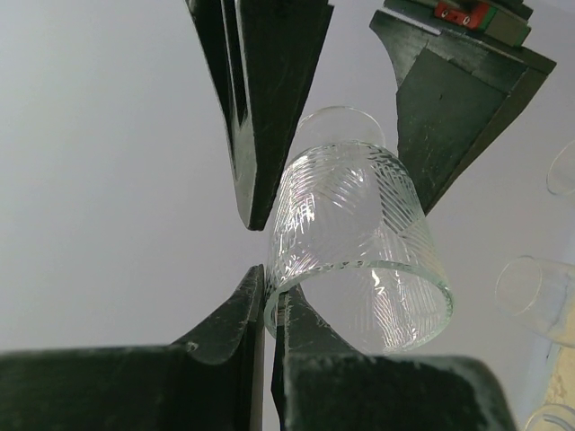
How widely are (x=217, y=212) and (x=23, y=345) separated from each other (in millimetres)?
341

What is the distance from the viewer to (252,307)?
0.098 metres

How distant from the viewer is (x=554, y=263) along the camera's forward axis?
0.541 meters

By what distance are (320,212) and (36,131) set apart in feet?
1.848

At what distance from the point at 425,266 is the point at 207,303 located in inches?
18.06

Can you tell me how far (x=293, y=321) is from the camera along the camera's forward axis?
0.089 metres

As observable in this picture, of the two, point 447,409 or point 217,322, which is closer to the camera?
point 447,409

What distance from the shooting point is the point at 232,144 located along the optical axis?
12.9cm

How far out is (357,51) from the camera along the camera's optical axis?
554mm

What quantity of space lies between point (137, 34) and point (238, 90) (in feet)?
1.721

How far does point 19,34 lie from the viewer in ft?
1.679

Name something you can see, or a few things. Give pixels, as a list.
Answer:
- ribbed clear wine glass (359, 242)

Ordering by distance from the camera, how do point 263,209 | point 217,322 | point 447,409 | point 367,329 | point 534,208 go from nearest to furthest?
point 447,409, point 217,322, point 263,209, point 367,329, point 534,208

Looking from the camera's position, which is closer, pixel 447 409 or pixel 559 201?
pixel 447 409

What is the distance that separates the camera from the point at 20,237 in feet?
1.673

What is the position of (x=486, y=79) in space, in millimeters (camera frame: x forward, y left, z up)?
(143, -80, 58)

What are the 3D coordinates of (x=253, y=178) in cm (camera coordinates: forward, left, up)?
(11.1, 1.2, 1.3)

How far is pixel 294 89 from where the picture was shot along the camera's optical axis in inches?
3.72
